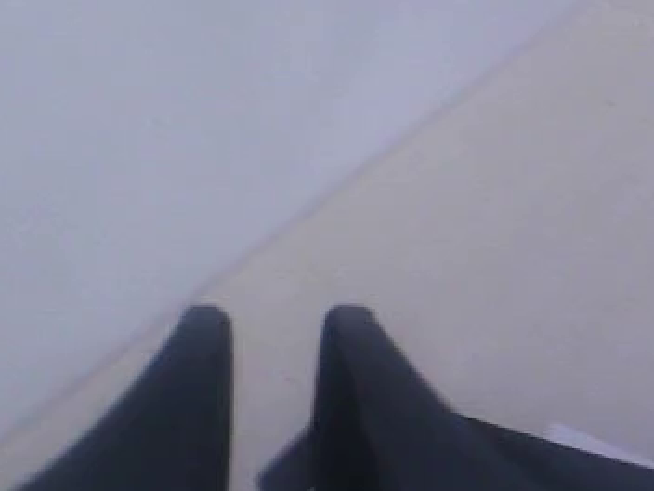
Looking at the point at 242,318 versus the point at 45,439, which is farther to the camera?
the point at 242,318

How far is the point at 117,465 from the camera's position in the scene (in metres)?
0.078

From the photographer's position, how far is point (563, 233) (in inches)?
18.94

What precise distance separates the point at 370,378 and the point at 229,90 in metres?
0.336

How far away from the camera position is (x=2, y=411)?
408 mm

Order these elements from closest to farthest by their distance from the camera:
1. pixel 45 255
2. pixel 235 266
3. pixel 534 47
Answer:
1. pixel 45 255
2. pixel 235 266
3. pixel 534 47

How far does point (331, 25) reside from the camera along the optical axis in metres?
0.449

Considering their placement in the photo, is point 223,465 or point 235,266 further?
point 235,266

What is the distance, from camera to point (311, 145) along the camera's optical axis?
0.486 m

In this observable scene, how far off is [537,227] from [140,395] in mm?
416

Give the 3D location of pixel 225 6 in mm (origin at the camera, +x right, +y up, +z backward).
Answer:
(-44, 104, -388)

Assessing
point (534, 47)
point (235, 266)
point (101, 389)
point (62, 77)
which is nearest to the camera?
point (62, 77)

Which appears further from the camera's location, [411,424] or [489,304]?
[489,304]

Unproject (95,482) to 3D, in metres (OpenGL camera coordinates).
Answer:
(-0.019, -0.019, -0.075)

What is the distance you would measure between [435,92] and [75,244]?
10.09 inches

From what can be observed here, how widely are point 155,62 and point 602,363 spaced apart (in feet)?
0.772

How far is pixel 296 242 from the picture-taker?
0.495 metres

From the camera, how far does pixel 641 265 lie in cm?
46.0

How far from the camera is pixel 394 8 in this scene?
18.95 inches

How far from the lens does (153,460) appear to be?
0.079 metres

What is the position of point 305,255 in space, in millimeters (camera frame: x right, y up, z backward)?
(-11, -5, -487)

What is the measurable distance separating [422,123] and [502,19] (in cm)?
8.6

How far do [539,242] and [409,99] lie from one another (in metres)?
0.119
